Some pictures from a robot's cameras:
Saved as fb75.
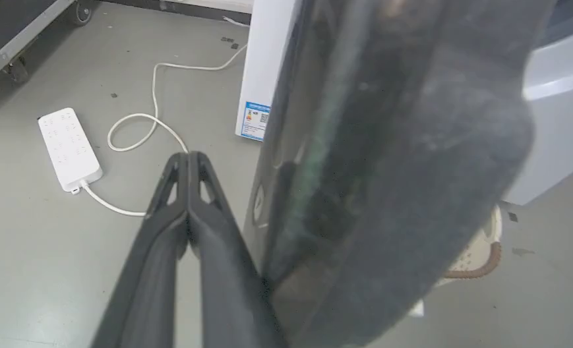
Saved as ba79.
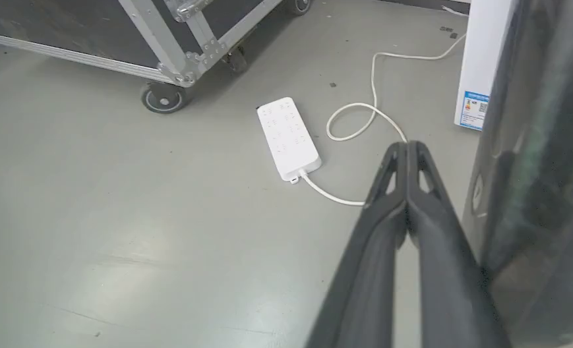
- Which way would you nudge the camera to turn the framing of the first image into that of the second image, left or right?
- Left
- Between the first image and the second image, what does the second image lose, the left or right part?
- Right
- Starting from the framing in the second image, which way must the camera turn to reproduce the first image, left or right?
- Right
